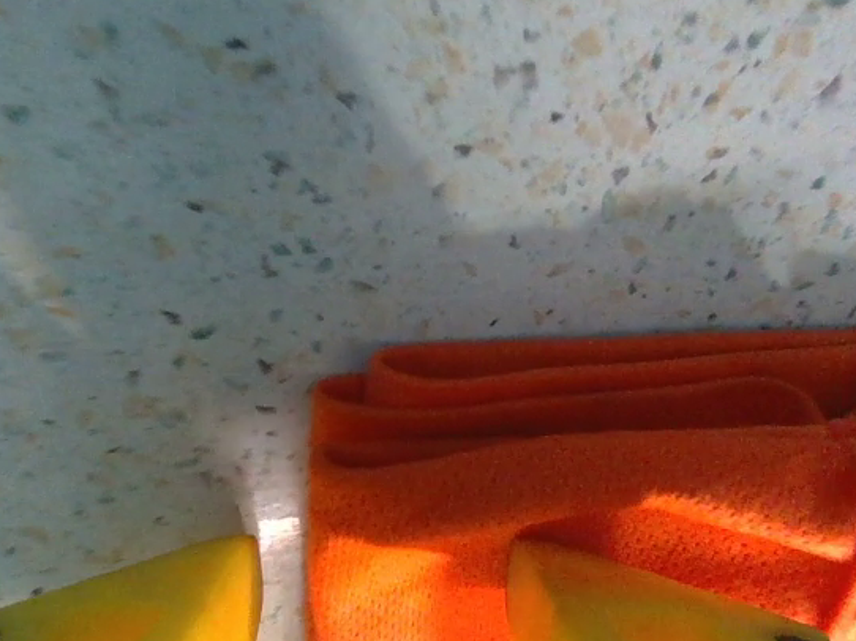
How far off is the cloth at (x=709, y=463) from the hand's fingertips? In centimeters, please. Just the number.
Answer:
5.0
